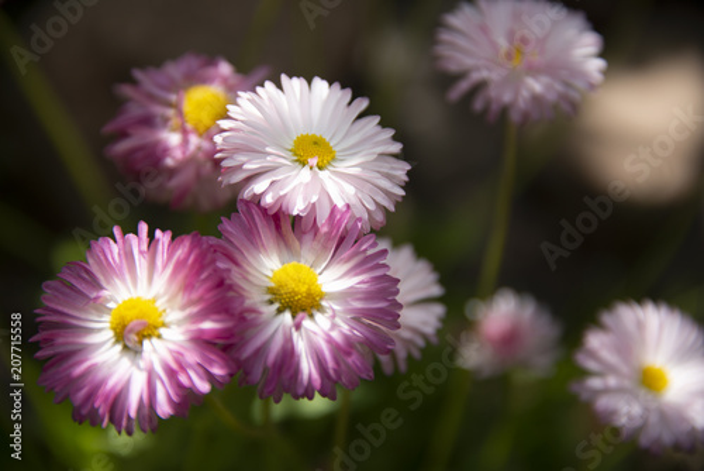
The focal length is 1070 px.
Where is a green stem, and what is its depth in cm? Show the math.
Position in the image: (500, 216)
Edge pixels: (486, 296), (514, 124)
Apparent size = sqrt((514 - 486)^2 + (296 - 124)^2) = 174 px
Actual size: about 4.4 cm
Distance from the camera = focal length * actual size / apparent size = 1070 * 4.4 / 174 = 27.1 cm
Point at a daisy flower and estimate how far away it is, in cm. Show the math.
Position in the image: (137, 330)
Edge pixels: (58, 401), (210, 246)
Apparent size = sqrt((210 - 58)^2 + (401 - 246)^2) = 217 px
Actual size: about 4.1 cm
Distance from the camera = focal length * actual size / apparent size = 1070 * 4.1 / 217 = 20.2 cm
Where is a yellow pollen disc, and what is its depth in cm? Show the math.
Position in the image: (296, 288)
Edge pixels: (273, 272), (318, 305)
Apparent size = sqrt((318 - 273)^2 + (305 - 272)^2) = 56 px
Actual size: about 1.1 cm
Distance from the camera = focal length * actual size / apparent size = 1070 * 1.1 / 56 = 21.0 cm
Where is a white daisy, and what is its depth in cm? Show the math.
Position in the image: (311, 153)
Edge pixels: (220, 121), (403, 184)
Apparent size = sqrt((403 - 220)^2 + (184 - 121)^2) = 194 px
Actual size: about 3.9 cm
Distance from the camera = focal length * actual size / apparent size = 1070 * 3.9 / 194 = 21.5 cm
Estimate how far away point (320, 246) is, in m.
0.206
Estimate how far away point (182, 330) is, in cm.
20.0
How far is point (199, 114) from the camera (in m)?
0.243
